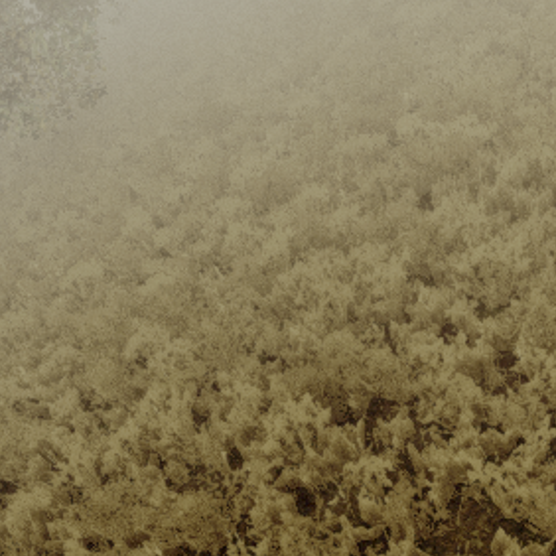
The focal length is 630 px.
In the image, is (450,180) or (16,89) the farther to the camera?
(16,89)

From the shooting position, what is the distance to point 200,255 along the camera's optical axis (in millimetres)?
8969

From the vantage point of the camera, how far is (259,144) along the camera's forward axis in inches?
447

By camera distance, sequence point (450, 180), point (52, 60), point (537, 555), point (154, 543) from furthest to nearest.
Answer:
point (52, 60) → point (450, 180) → point (154, 543) → point (537, 555)

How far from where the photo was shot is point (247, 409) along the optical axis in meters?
5.98

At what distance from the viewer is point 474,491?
4.53 metres

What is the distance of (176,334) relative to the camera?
7.46 m

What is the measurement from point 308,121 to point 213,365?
5.28m

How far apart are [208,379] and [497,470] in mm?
3400

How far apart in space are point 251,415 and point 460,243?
2.95m

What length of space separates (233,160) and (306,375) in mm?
6585

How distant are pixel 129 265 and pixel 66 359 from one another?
1988 millimetres

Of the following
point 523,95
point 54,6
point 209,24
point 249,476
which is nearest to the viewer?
point 249,476

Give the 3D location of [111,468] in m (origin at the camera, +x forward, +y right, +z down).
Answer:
(6.00, -1.66, 1.90)

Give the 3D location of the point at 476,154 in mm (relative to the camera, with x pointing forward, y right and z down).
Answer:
(8429, 2496, -1480)

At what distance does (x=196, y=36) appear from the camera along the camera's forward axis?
63.9 feet

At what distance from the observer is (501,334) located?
5.27 m

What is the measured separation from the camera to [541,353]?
15.9 feet

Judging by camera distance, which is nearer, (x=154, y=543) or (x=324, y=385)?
(x=154, y=543)

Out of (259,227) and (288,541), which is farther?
(259,227)

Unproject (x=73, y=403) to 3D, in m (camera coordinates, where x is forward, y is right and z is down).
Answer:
(7.16, -2.39, 1.48)

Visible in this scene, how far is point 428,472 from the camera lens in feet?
15.5

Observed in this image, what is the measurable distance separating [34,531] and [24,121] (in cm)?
1091
